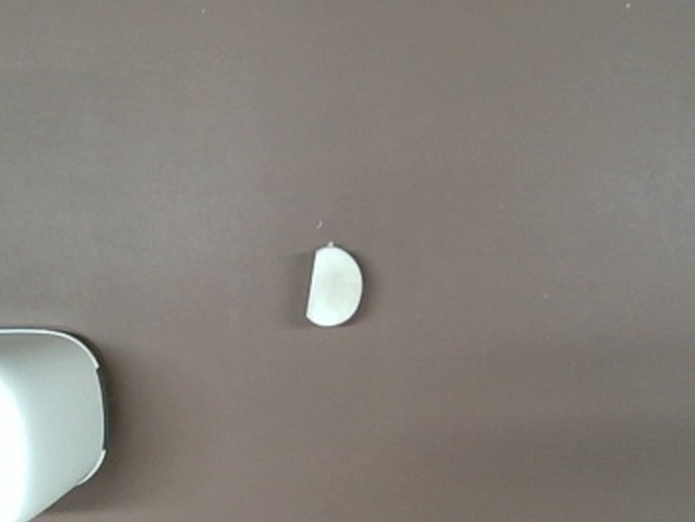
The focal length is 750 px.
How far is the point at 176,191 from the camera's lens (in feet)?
2.063

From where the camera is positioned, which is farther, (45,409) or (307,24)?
(307,24)

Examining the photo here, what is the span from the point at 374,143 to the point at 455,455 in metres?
0.271

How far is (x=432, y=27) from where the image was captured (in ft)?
2.069

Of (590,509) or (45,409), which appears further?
(590,509)

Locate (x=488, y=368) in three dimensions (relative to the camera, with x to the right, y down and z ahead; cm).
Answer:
(11.9, 9.2, 62.9)

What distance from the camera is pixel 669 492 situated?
62.9 cm

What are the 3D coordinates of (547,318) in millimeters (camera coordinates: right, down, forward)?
(168, 49, 630)

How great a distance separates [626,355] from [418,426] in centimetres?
18.5

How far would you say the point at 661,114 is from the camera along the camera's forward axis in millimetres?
631

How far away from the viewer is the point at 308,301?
62.9 centimetres

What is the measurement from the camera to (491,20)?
24.84 inches

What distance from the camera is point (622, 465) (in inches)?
24.76

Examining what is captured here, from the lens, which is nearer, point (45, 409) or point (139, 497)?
point (45, 409)

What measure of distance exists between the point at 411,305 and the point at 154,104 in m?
0.270

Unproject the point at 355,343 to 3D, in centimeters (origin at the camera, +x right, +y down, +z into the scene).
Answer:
(0.6, 7.1, 62.9)

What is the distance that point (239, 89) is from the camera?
629 millimetres

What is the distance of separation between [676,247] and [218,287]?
384 millimetres

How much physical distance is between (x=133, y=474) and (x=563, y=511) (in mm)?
372

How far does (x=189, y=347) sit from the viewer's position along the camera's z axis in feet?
2.062

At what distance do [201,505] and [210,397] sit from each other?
9.5 centimetres
